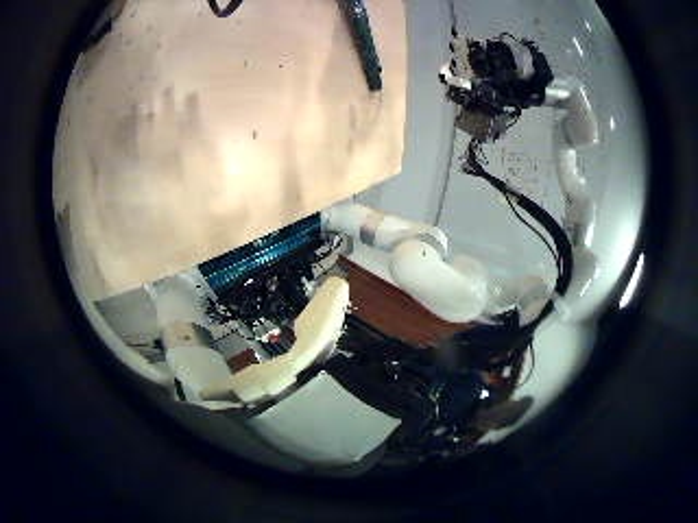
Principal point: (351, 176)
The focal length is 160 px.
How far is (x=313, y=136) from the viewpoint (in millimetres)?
324

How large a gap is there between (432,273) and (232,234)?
351 millimetres

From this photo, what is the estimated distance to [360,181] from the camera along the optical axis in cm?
50.4

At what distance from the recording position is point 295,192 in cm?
32.1

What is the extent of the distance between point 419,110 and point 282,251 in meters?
1.107

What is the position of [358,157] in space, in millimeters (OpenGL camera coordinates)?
(21, 53, -467)

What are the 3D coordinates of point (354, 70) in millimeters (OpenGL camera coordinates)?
(7, 263, -367)

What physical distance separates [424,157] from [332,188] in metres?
0.882

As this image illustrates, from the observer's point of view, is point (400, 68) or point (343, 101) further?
point (400, 68)

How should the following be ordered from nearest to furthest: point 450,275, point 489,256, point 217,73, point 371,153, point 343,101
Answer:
point 217,73 < point 450,275 < point 343,101 < point 371,153 < point 489,256

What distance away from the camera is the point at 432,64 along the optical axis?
876 millimetres

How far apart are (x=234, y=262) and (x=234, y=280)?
0.049 meters

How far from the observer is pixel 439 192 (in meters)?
1.061

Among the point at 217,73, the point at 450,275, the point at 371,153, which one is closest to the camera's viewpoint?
the point at 217,73

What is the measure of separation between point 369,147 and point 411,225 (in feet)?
0.857

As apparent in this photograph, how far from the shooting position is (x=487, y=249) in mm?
874

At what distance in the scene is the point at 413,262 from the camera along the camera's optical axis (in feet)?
0.879

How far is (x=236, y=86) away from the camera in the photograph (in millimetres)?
188

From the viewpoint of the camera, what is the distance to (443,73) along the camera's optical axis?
0.203 meters

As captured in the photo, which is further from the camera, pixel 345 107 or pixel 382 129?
pixel 382 129

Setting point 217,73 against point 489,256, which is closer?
point 217,73

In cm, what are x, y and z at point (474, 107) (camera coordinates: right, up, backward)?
(18.0, 10.1, -19.5)

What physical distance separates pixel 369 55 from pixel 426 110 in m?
0.798
